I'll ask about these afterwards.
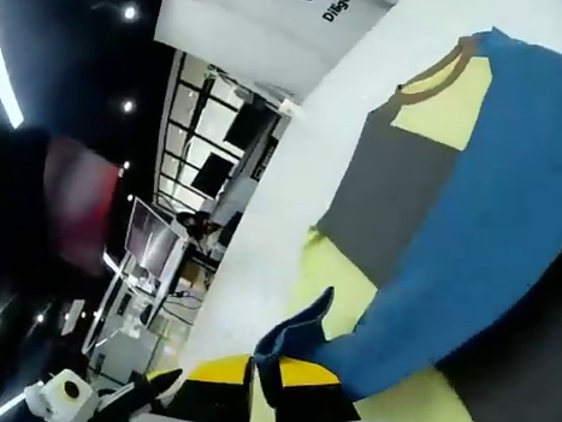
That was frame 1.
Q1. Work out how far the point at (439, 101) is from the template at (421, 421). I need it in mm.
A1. 269

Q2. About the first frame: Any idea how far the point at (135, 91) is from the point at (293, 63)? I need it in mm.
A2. 2376

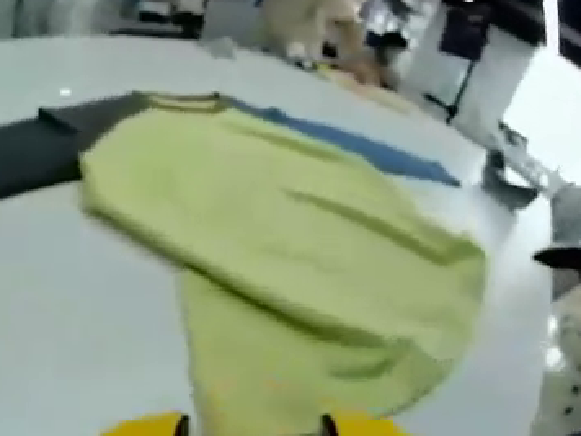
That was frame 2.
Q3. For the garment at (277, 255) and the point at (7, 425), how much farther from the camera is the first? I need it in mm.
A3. 141

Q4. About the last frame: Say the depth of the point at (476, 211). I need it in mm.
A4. 533

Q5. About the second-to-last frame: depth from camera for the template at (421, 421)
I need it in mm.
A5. 79

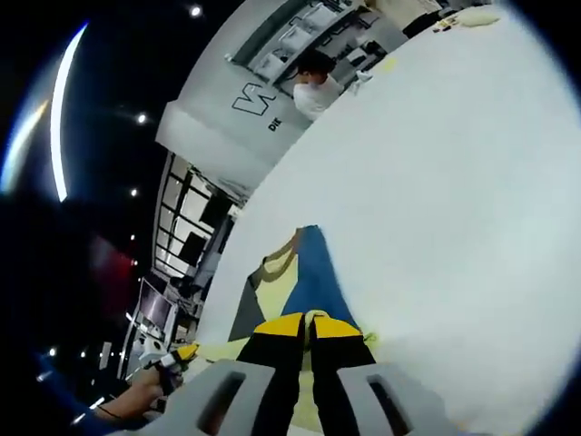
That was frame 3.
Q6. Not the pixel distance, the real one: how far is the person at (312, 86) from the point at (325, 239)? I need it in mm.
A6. 1332

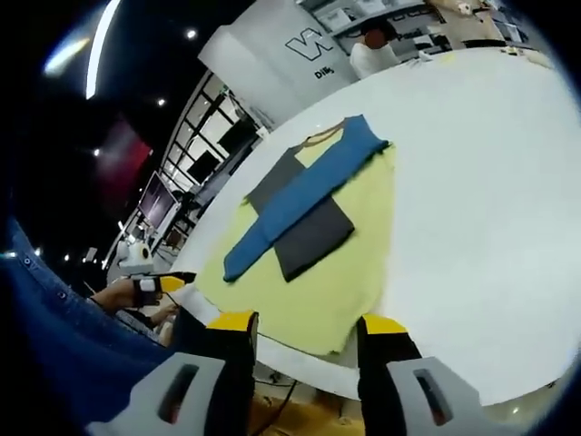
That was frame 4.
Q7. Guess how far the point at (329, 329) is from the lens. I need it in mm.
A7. 134

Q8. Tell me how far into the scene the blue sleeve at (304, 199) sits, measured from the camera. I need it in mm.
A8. 272

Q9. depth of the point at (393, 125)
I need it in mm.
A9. 272

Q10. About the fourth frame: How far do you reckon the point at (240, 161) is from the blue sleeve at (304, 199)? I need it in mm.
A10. 2515

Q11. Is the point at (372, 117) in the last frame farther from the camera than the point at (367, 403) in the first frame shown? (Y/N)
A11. Y

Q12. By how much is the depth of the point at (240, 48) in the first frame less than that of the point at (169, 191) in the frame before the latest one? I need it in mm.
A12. 1390

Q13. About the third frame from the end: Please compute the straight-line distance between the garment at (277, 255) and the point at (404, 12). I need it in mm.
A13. 4791

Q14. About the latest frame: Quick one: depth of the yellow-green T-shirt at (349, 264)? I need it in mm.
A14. 164

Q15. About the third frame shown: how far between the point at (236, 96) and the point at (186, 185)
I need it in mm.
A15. 2340

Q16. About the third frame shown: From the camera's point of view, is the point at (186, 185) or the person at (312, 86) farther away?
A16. point at (186, 185)

